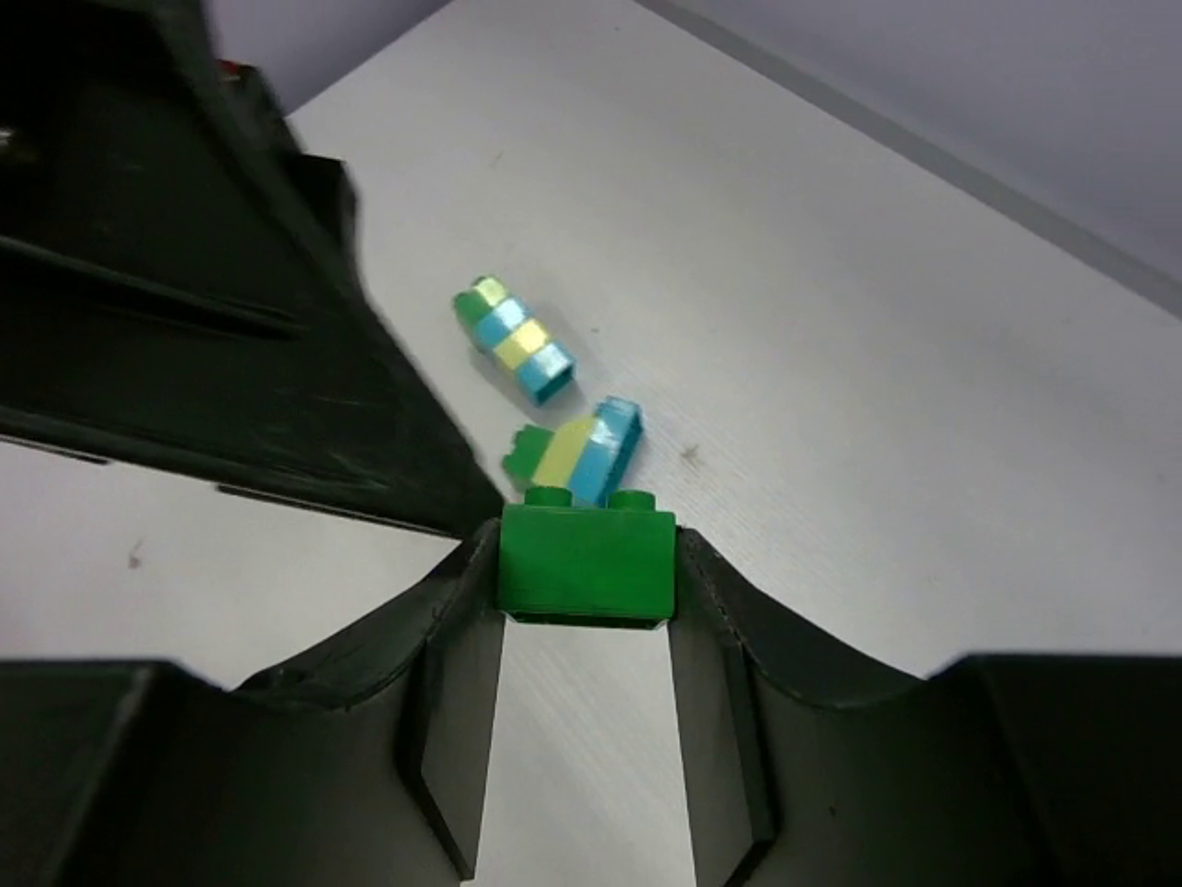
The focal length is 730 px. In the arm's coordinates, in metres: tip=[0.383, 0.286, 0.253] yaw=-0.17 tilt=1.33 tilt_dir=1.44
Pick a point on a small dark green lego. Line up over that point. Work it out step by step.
Small dark green lego: pixel (577, 564)
Going straight down, the gripper lands at: (584, 542)
Error right in the picture ≈ 0.002 m
Error up in the picture ≈ -0.010 m
Picture right, in the arm's axes = (cos(yaw), sin(yaw)) = (cos(-0.17), sin(-0.17)) = (0.986, -0.169)
Picture up, in the arm's axes = (-sin(yaw), cos(yaw)) = (0.169, 0.986)
Move = error right × picture right + error up × picture up = 0.002 × (0.986, -0.169) + (-0.010) × (0.169, 0.986) = (0.000, -0.010) m
Goal = tip + move = (0.383, 0.286) + (0.000, -0.010) = (0.383, 0.276) m
Length of the move = √(0.000² + (-0.010)²) = 0.010 m
Lined up already (within 0.02 m)? 0.010 < 0.02, so yes
